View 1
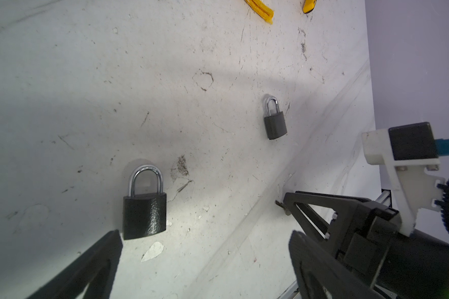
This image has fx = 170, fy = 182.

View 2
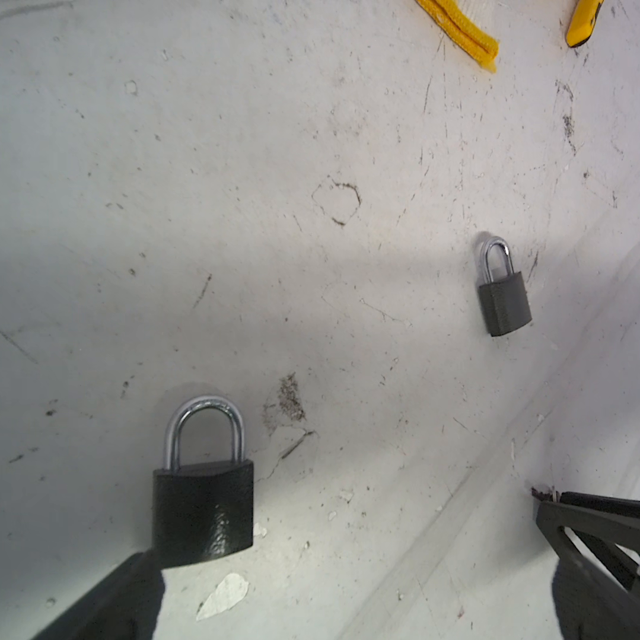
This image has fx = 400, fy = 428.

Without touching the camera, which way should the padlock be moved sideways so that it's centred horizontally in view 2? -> right
